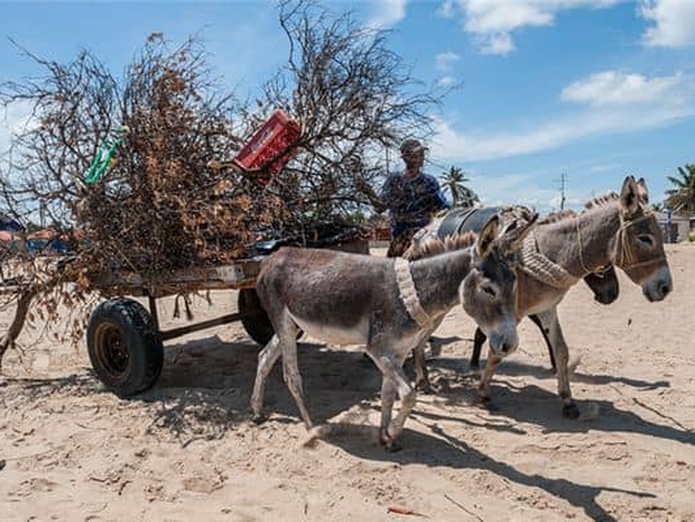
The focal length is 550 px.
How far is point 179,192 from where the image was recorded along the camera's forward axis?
16.0 ft

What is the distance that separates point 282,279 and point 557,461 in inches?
92.0

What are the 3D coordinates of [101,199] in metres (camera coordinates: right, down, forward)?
(-2.24, -0.56, 5.02)

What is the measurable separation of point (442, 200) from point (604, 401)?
267 centimetres

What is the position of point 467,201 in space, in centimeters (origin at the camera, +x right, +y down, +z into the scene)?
(135, -67, 616)

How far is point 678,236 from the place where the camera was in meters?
34.6

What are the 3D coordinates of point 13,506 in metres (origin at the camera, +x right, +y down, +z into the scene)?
(-1.98, 1.46, 3.29)

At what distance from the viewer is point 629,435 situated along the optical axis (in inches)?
160

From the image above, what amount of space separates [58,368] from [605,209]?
610cm

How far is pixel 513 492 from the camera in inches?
129

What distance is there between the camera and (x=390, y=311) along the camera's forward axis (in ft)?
12.0

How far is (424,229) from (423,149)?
3.14 feet

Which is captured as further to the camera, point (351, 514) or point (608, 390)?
point (608, 390)

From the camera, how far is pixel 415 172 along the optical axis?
6.01m

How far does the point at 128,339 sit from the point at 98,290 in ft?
2.58

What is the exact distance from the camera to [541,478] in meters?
3.45

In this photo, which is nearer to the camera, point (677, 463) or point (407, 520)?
point (407, 520)

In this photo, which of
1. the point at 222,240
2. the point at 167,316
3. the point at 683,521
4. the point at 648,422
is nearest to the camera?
the point at 683,521

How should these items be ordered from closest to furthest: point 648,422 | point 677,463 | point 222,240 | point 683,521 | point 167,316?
1. point 683,521
2. point 677,463
3. point 648,422
4. point 222,240
5. point 167,316

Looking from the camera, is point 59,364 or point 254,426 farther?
point 59,364

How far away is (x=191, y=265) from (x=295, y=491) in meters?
2.37

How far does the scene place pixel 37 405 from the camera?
5025 millimetres

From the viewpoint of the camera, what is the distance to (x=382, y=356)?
3.67m
